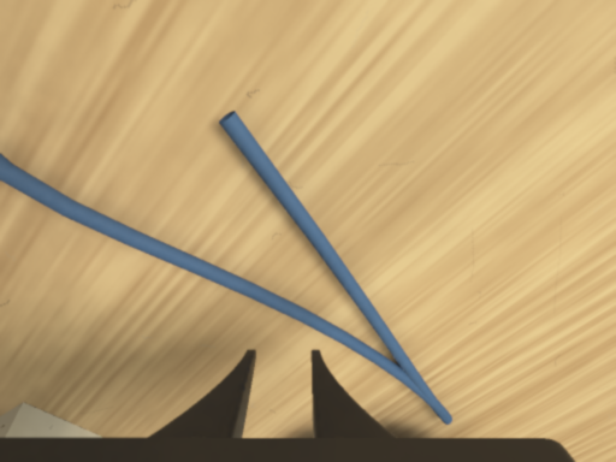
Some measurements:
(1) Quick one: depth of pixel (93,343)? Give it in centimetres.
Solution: 18.4
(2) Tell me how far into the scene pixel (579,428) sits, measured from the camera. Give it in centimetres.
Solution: 31.0
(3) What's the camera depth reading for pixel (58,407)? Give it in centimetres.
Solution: 20.8
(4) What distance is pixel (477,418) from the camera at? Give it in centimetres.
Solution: 27.7
